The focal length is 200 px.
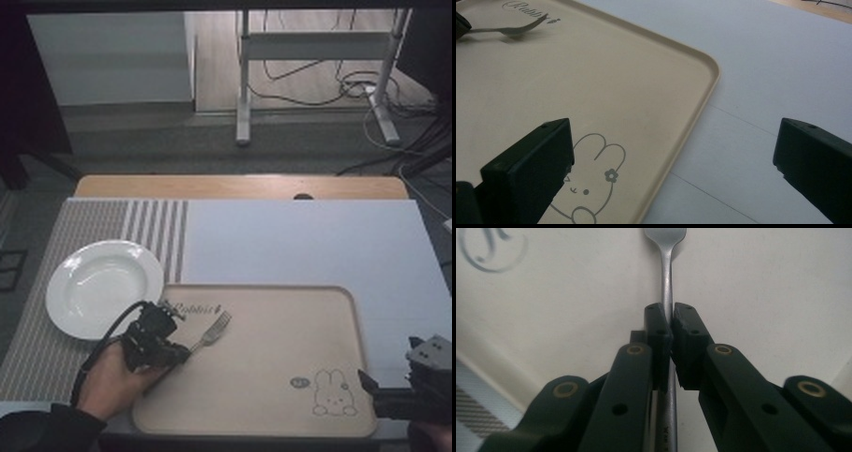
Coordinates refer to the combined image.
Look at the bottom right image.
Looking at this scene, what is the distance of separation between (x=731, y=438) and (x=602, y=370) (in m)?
0.072

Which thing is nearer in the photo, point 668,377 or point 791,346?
point 668,377

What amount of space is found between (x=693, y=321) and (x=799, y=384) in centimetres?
4.4

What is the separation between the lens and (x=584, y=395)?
6.0 centimetres

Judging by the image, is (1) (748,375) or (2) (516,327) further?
(2) (516,327)

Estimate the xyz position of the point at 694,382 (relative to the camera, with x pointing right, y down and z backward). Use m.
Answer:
(0.017, 0.018, -0.086)

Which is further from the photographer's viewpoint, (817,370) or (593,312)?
(817,370)

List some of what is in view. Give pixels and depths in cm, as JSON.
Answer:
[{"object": "slim silver metal fork", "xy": [668, 284], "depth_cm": 10.4}]

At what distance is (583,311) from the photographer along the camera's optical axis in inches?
4.26

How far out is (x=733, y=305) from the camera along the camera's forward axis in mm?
128

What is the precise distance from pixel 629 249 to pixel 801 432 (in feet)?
0.363

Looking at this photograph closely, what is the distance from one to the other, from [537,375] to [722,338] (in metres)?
0.106

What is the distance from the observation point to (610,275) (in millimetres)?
112

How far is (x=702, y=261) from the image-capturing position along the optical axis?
0.124 m

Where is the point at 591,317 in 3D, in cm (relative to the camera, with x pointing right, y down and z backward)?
(-3.4, -1.2, -10.9)

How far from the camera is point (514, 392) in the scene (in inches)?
3.96

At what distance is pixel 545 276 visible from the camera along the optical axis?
0.343 feet

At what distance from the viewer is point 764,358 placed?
0.132 meters
